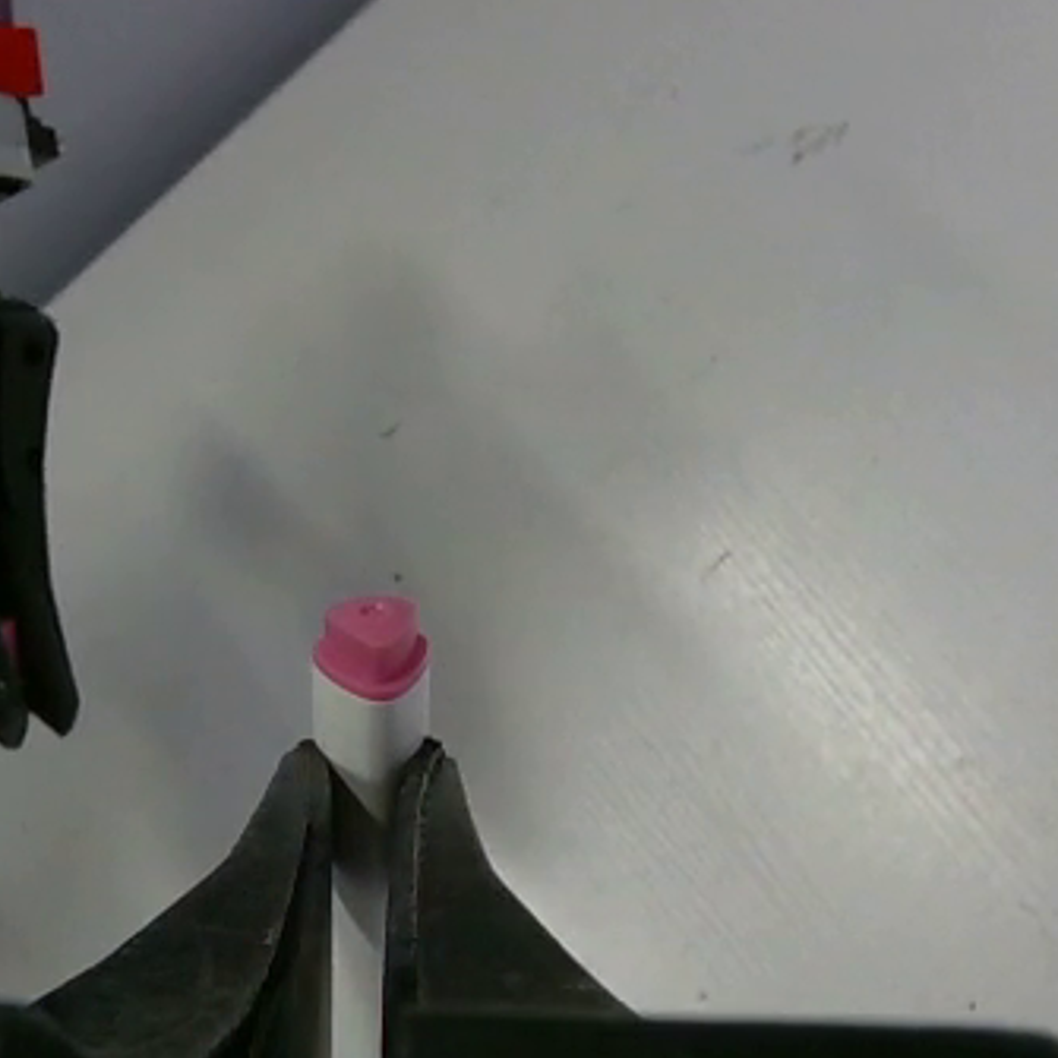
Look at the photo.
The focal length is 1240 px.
**Question:** the depth at the pink cap located at (371, 652)? (in centimetres)
**Answer:** 13.2 cm

**Question:** How wide is the pink cap located at (371, 652), for grasping purposes? (in centimetres)
**Answer:** 1.2 cm

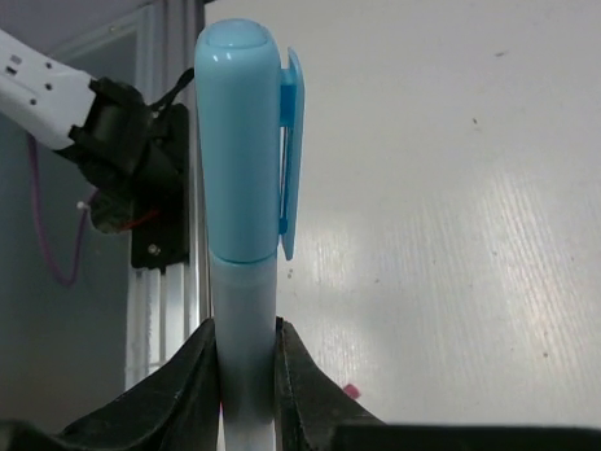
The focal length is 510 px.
**Question:** the depth at the light blue cap? (in centimetres)
**Answer:** 8.0 cm

**Question:** How wide is the light blue cap, for grasping purposes? (in centimetres)
**Answer:** 1.8 cm

